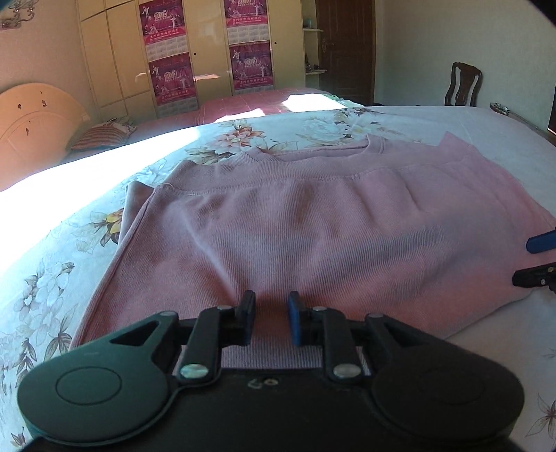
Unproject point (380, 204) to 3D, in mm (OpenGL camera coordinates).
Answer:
(99, 28, -221)

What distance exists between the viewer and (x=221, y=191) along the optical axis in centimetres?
26.1

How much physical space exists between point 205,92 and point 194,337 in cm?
253.6

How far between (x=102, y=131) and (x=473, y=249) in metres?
1.886

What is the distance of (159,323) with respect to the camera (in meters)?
0.086

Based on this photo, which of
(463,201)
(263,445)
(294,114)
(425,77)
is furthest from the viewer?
(425,77)

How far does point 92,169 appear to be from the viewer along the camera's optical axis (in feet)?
1.278

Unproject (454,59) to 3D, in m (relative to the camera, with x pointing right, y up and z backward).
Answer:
(1.795, 1.744, -1.611)

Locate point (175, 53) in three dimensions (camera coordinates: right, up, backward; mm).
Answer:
(-869, 1643, -1788)

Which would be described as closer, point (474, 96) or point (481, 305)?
point (481, 305)

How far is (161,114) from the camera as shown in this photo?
2113 mm

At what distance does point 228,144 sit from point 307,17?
2.902 metres

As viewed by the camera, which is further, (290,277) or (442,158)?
(442,158)

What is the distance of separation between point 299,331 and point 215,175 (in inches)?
8.96

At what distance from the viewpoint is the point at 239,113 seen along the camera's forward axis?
4.508 feet

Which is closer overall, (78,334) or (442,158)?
(78,334)

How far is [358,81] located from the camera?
2.818m

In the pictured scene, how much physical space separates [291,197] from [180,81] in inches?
94.11

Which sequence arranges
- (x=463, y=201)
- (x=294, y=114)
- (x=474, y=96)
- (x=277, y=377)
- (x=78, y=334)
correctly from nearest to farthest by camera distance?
(x=277, y=377)
(x=78, y=334)
(x=463, y=201)
(x=294, y=114)
(x=474, y=96)

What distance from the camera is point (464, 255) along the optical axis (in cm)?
17.6

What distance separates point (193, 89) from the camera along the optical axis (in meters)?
2.066

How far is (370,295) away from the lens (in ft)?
0.528

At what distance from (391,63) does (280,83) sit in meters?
1.627
